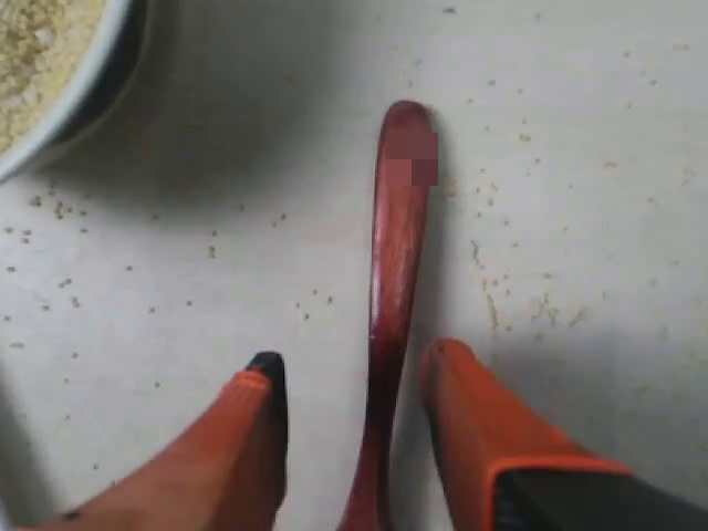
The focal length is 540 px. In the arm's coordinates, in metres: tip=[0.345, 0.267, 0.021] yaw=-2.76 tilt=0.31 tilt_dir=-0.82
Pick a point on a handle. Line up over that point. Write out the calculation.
Handle: at (406, 165)
Where the gripper would land: (366, 367)
Offset right in the image ≈ 0.009 m
Offset up in the image ≈ 0.052 m
Image right, in the arm's axes = (cos(yaw), sin(yaw)) = (cos(-2.76), sin(-2.76)) = (-0.928, -0.372)
Image up, in the arm's axes = (-sin(yaw), cos(yaw)) = (0.372, -0.928)
Move = offset right × image right + offset up × image up = 0.009 × (-0.928, -0.372) + 0.052 × (0.372, -0.928) = (0.011, -0.052) m
Goal = tip + move = (0.345, 0.267) + (0.011, -0.052) = (0.356, 0.215) m
Distance to move = √(0.011² + (-0.052)²) = 0.053 m
Lined up before the move (within 0.02 m)? 0.053 ≥ 0.02, so no
